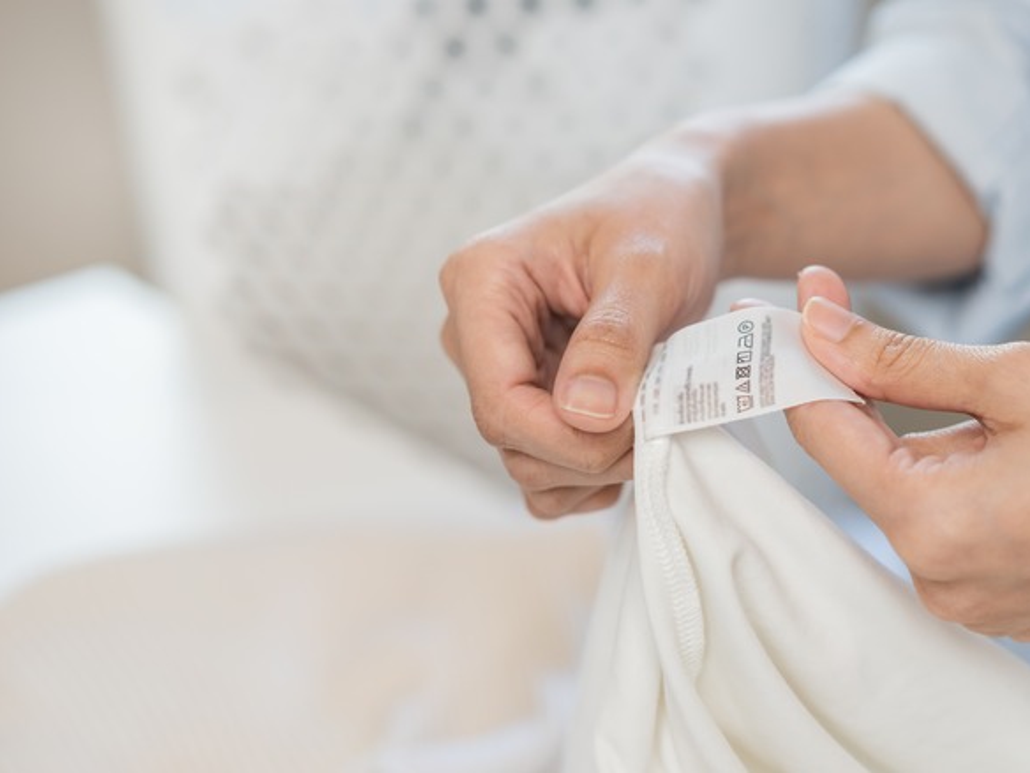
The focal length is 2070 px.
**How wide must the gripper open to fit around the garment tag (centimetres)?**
Close to 2.8 centimetres.

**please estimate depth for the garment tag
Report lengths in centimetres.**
Somewhere near 54.0 centimetres.

